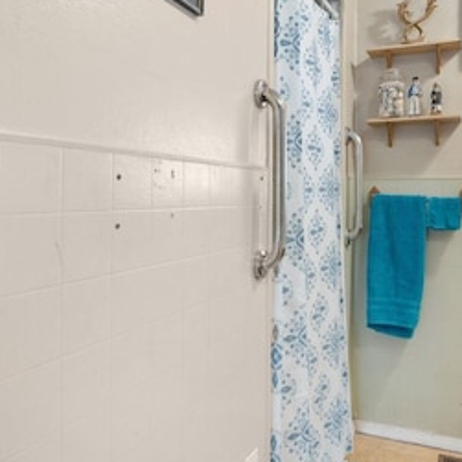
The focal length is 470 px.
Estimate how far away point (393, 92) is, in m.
2.236
